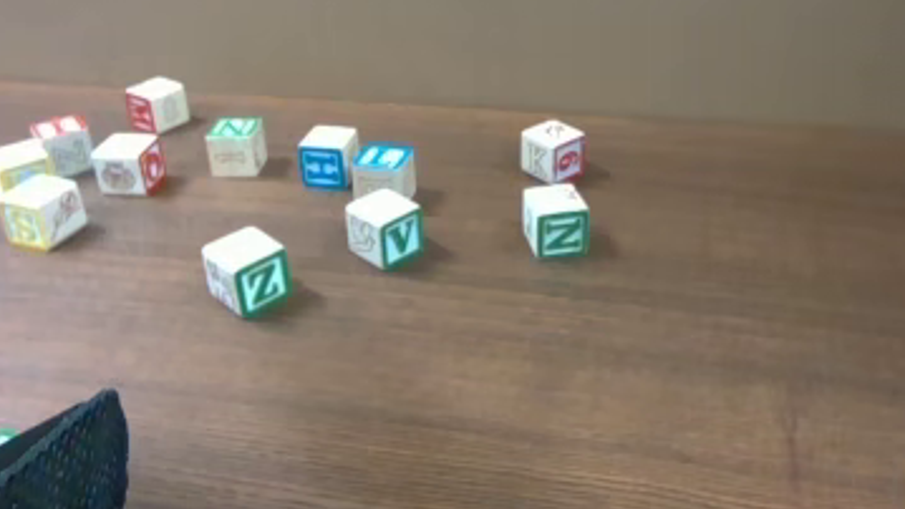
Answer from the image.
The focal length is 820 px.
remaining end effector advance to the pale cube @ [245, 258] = 273 mm
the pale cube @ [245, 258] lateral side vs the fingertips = Left
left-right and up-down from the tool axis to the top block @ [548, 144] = 14 mm to the right / 147 mm down
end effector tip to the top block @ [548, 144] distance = 432 mm
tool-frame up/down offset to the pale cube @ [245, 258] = 148 mm down
